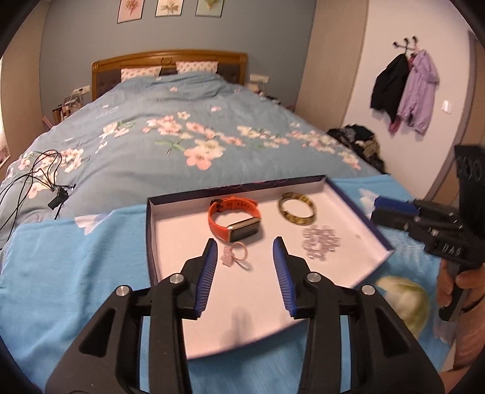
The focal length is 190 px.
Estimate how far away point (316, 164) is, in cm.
60.2
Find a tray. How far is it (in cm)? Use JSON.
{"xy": [245, 311], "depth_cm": 15.4}
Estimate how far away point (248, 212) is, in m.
0.252
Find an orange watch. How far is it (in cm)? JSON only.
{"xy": [239, 230], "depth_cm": 20.5}
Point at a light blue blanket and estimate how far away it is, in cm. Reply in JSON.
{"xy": [167, 134], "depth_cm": 49.9}
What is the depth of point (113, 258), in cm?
16.5
